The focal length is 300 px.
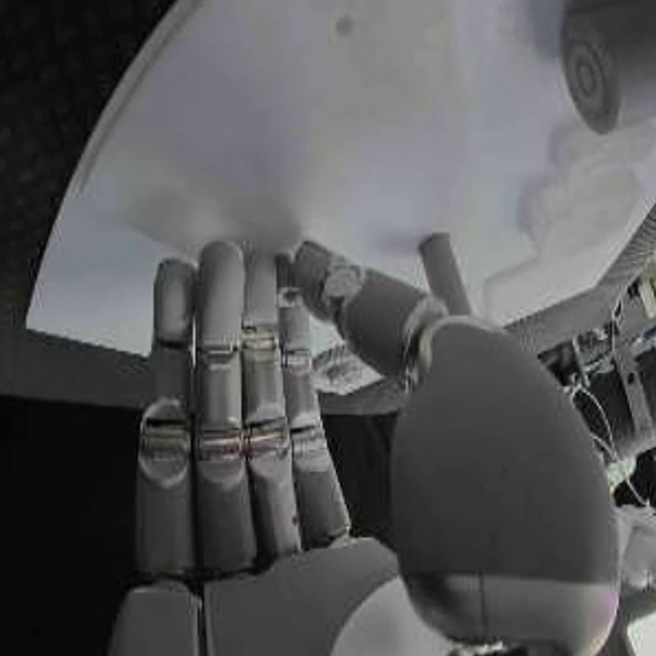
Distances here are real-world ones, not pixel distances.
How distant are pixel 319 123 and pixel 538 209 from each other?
0.437 feet

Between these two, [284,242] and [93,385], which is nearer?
[284,242]

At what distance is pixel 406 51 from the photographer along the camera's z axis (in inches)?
2.70

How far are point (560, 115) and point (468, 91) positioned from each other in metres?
0.049

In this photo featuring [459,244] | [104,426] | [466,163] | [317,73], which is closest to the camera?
[317,73]

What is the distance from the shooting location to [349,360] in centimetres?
26.6

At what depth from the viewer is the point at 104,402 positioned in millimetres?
250

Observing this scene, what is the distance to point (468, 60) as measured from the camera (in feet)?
0.234

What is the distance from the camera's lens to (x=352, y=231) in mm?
129

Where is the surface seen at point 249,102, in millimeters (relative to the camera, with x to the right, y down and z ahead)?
(-22, -50, 73)

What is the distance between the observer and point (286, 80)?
0.070 m

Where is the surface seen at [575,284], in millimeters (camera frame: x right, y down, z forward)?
(275, -48, 259)

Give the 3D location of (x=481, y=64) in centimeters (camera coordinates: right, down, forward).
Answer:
(4.6, -6.8, 7.3)

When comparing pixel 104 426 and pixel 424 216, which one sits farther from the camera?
pixel 104 426

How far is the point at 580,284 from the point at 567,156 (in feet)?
0.789

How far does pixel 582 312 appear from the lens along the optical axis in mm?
393

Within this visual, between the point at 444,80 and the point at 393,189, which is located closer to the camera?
the point at 444,80

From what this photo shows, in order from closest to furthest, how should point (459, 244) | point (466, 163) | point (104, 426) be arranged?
point (466, 163)
point (459, 244)
point (104, 426)

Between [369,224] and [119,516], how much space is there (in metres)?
0.315

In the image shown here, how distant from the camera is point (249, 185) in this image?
96 millimetres

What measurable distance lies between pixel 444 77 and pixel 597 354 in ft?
4.908

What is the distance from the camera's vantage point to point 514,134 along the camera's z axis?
97 mm

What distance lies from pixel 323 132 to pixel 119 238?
3.19 inches
